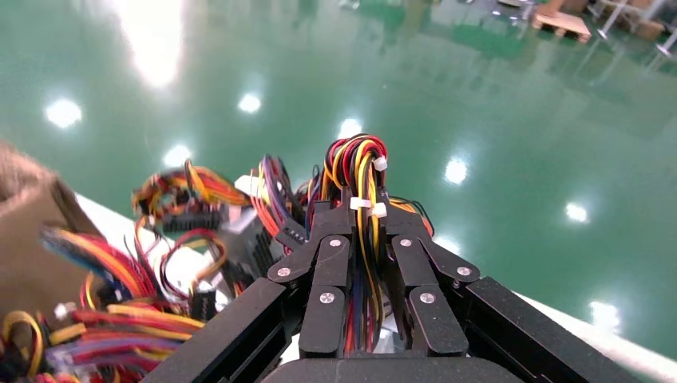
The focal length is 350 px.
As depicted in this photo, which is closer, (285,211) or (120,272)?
(120,272)

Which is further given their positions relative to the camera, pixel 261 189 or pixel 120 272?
pixel 261 189

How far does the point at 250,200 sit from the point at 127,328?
180mm

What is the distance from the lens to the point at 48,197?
311 millimetres

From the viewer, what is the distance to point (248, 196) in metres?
0.371

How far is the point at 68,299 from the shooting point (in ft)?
1.132

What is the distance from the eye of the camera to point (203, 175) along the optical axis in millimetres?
355

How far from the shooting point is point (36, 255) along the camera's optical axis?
0.309 meters

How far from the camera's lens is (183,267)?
16.69 inches

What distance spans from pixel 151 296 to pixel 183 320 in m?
0.048

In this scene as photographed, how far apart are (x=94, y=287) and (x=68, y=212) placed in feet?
0.393

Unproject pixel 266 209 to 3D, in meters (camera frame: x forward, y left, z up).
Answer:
(0.333, 0.071, -0.014)

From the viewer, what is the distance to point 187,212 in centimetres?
34.9

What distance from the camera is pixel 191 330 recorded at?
21.1 centimetres

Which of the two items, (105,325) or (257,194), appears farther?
(257,194)

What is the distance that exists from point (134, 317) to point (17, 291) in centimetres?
18.2

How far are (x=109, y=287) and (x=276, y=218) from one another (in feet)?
0.465

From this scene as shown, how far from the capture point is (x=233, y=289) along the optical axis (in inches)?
13.26

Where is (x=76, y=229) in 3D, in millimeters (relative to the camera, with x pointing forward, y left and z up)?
(341, 262, -34)

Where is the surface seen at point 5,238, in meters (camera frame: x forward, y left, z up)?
(0.284, 0.276, -0.036)
